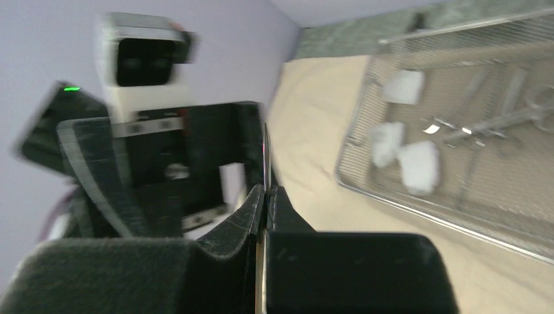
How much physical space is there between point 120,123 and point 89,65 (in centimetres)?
53.9

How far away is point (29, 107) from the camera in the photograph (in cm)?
55.4

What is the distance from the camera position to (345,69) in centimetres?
61.4

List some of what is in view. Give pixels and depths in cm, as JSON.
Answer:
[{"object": "tray", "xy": [418, 209], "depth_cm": 41.3}, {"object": "clamps", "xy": [496, 118], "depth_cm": 36.1}]

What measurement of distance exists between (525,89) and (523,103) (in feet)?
0.058

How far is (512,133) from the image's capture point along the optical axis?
34.3 cm

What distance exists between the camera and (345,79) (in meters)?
0.605

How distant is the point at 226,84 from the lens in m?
0.757

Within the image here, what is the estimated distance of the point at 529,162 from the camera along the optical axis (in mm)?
324

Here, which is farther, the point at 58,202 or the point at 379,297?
the point at 58,202

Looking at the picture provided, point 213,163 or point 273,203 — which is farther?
point 213,163

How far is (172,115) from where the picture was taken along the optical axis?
0.664 feet

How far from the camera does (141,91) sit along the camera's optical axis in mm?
193

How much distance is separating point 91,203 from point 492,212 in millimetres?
411

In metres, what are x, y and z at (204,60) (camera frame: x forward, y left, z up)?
(0.712, 0.197, 0.239)

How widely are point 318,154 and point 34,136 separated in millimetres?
482

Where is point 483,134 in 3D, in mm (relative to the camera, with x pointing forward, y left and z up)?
(369, -264, 28)
